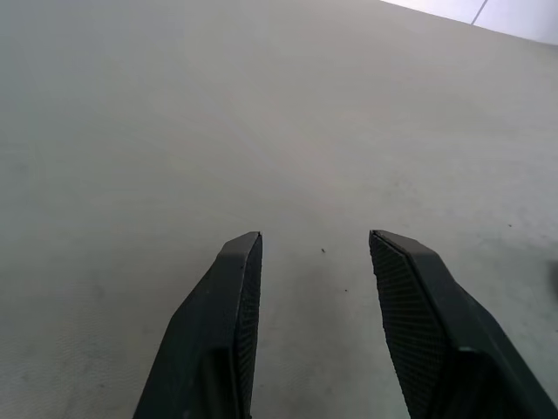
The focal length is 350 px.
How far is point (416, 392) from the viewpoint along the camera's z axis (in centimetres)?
7.0

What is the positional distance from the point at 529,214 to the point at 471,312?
0.182 metres

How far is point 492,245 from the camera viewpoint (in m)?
0.173

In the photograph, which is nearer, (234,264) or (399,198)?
(234,264)

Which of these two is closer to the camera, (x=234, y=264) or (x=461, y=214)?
(x=234, y=264)

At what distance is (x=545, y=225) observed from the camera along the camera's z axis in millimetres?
200

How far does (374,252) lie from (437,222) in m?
0.098

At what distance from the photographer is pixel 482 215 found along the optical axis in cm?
19.0

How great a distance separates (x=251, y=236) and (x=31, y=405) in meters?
0.072

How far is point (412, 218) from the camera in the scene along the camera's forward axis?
171mm

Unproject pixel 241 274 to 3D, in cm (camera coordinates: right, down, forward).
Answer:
(-0.8, 1.3, 7.4)

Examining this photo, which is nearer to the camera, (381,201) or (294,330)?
(294,330)

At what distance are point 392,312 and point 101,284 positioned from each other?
0.086m

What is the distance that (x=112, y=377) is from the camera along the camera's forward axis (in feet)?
0.310

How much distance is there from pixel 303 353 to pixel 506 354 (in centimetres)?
4.8

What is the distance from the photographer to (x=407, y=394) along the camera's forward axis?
7.4 cm

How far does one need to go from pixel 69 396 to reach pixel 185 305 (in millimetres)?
53

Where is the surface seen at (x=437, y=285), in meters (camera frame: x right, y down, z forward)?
(0.031, 0.015, 0.067)

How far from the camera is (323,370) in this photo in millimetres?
89

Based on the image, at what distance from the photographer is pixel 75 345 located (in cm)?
9.8

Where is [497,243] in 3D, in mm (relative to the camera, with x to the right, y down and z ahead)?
(112, 16, 176)
